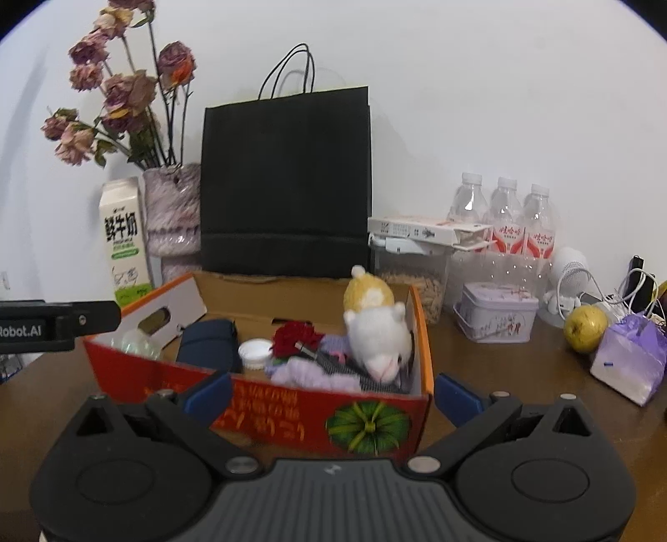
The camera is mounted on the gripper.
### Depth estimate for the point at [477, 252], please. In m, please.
It's about 0.432 m away.

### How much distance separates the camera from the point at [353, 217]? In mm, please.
About 382 mm.

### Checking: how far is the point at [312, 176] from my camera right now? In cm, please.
Somewhere near 37.6 cm.

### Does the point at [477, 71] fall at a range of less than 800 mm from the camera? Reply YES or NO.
YES

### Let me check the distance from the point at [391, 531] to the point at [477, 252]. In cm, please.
About 45.8 cm, straight-line.

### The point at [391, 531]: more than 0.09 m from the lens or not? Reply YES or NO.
NO

